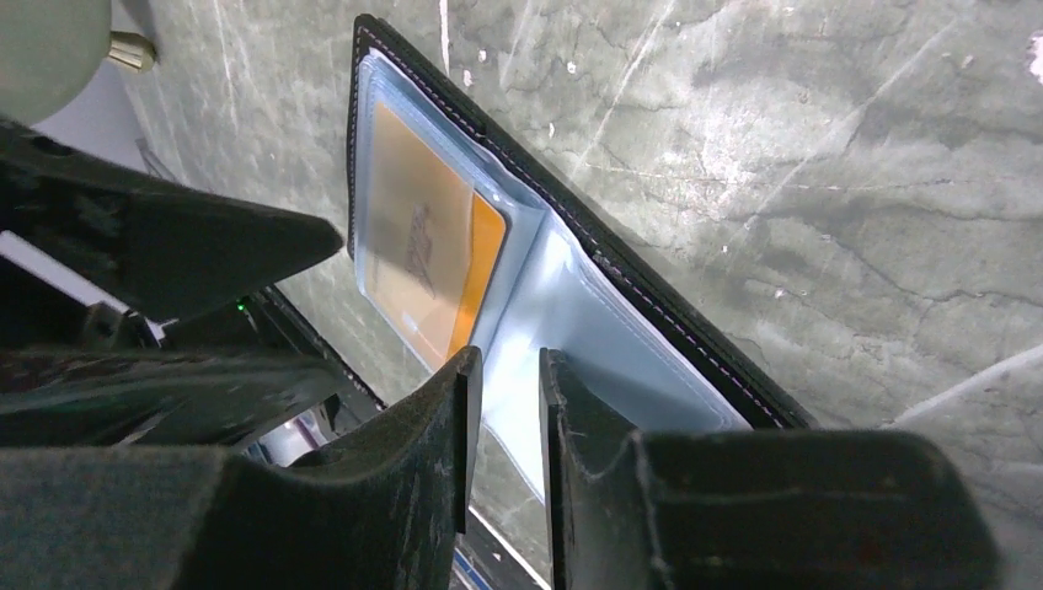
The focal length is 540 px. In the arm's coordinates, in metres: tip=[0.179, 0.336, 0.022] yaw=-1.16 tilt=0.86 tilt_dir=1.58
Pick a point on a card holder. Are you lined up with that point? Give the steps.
Card holder: at (577, 300)
Going straight down, the gripper lands at: (527, 350)
Error right in the picture ≈ 0.017 m
Error up in the picture ≈ 0.025 m
Picture right, in the arm's axes = (cos(yaw), sin(yaw)) = (cos(-1.16), sin(-1.16)) = (0.399, -0.917)
Picture up, in the arm's axes = (-sin(yaw), cos(yaw)) = (0.917, 0.399)
Move = error right · picture right + error up · picture up = 0.017 · (0.399, -0.917) + 0.025 · (0.917, 0.399) = (0.030, -0.006) m
Target = tip + move = (0.179, 0.336) + (0.030, -0.006) = (0.209, 0.330) m
Length of the move = √(0.030² + (-0.006)²) = 0.031 m
Lined up (within 0.02 m)? 0.031 ≥ 0.02, so no
